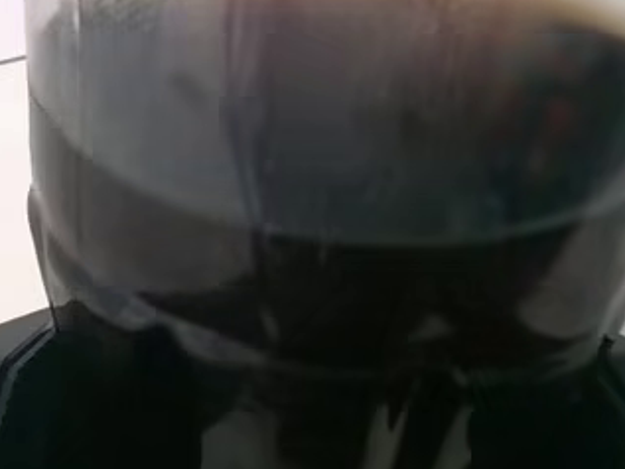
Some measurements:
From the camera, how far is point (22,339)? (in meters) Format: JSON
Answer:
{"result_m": 0.074}
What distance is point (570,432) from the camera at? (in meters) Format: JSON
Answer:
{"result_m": 0.079}
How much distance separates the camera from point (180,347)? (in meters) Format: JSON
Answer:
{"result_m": 0.066}
